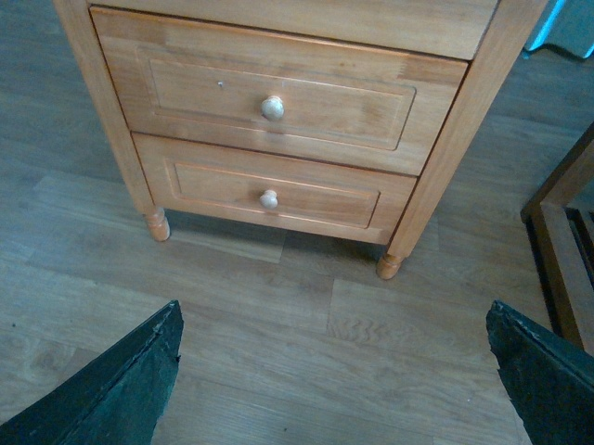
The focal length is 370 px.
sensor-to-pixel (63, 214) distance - 707mm
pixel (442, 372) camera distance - 564mm
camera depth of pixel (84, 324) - 574mm
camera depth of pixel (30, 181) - 755mm
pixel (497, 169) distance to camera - 886mm
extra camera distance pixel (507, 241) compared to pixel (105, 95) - 330mm
